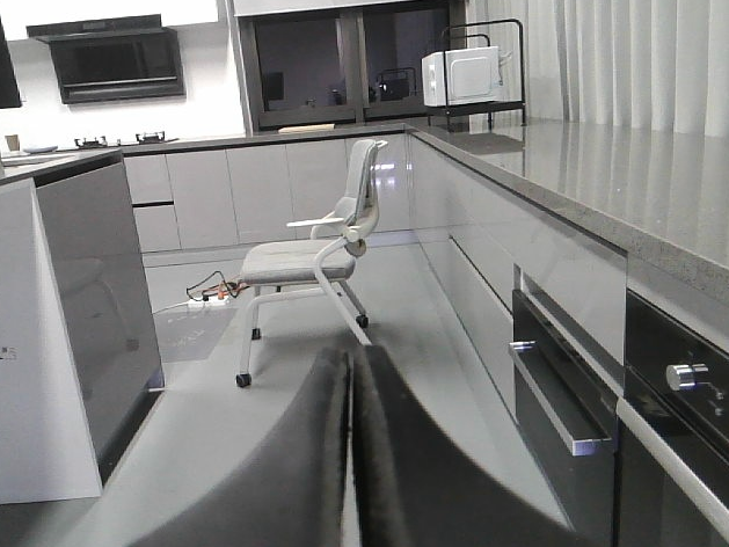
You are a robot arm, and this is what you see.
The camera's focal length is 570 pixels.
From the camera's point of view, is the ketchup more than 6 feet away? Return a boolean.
Ketchup not visible.
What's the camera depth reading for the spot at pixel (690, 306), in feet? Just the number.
2.2
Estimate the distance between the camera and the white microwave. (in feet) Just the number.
8.6
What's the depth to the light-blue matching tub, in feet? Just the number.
Light-blue matching tub not visible.
